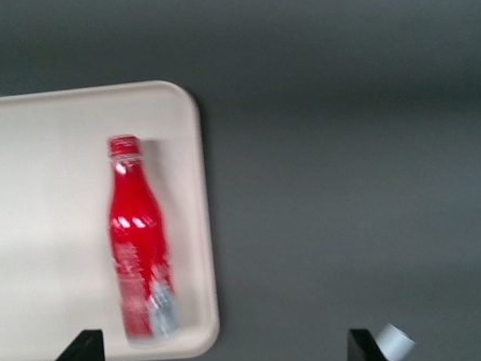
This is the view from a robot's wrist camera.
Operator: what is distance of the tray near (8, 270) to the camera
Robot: About 423 mm.
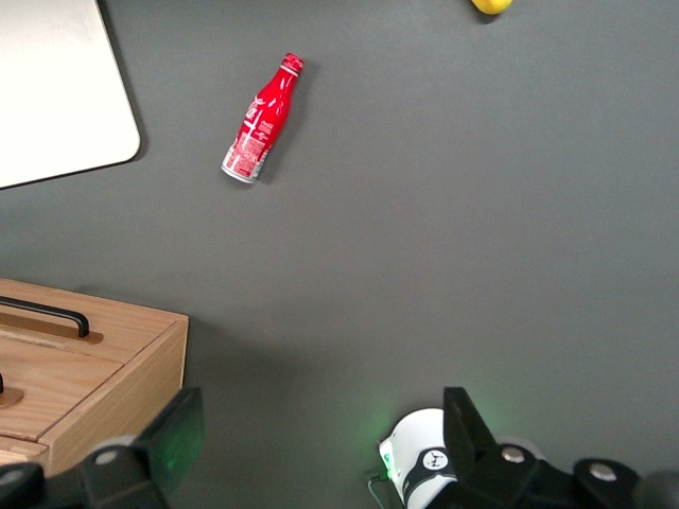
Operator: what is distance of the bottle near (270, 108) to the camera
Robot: About 556 mm.
